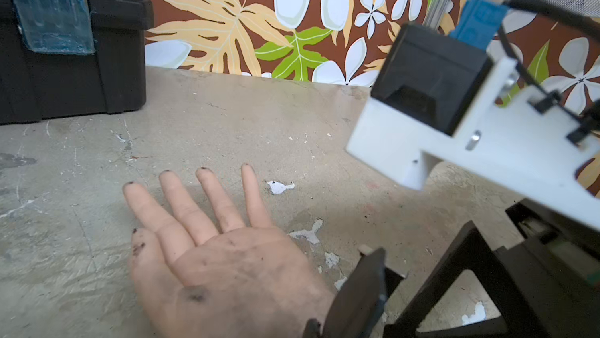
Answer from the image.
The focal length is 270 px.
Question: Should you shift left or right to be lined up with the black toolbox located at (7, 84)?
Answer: I'm going with left.

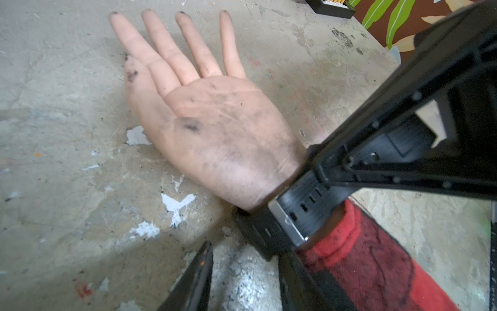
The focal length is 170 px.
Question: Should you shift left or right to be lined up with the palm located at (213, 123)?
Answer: I'm going with left.

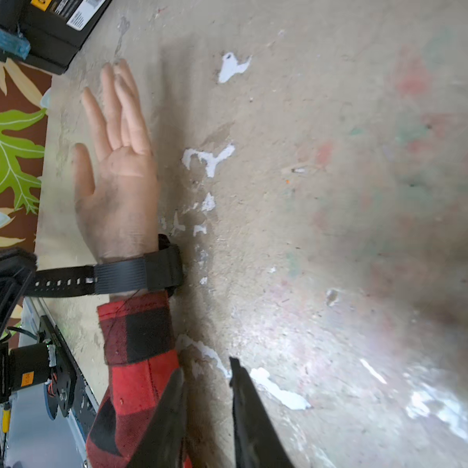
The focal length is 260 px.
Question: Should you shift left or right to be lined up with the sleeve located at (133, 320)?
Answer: I'm going with left.

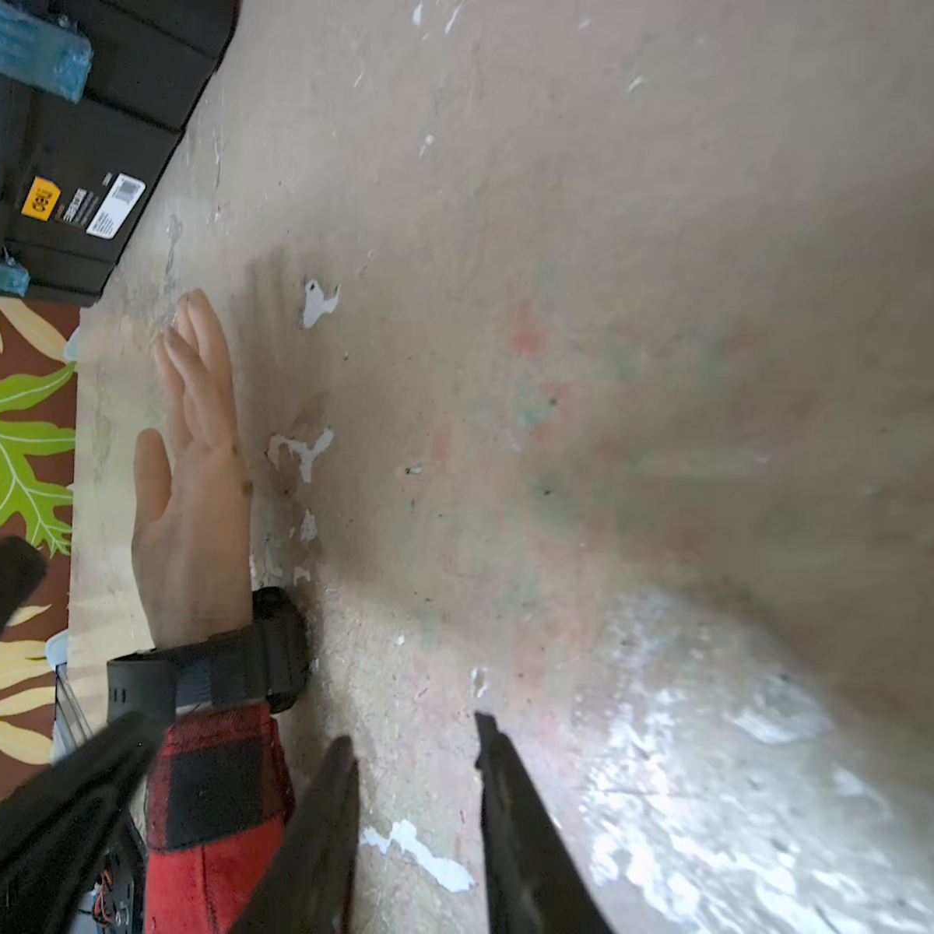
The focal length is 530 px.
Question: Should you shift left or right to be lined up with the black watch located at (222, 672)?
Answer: I'm going with left.

